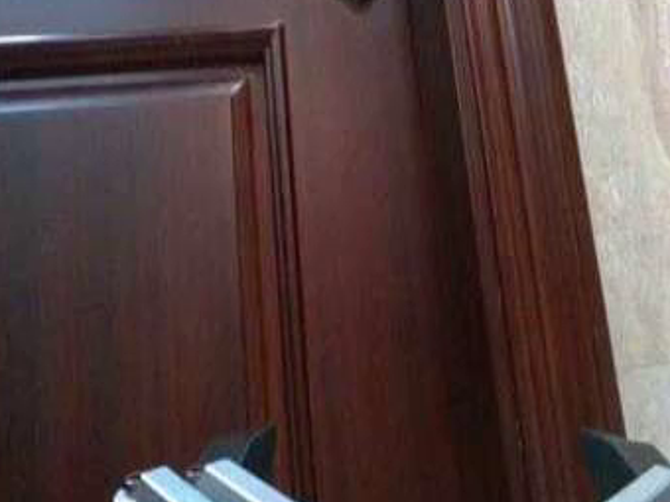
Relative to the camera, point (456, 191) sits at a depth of four hundred sixty-nine millimetres.
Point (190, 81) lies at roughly five hundred forty millimetres from the camera.
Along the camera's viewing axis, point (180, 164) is five hundred twenty-three millimetres out.
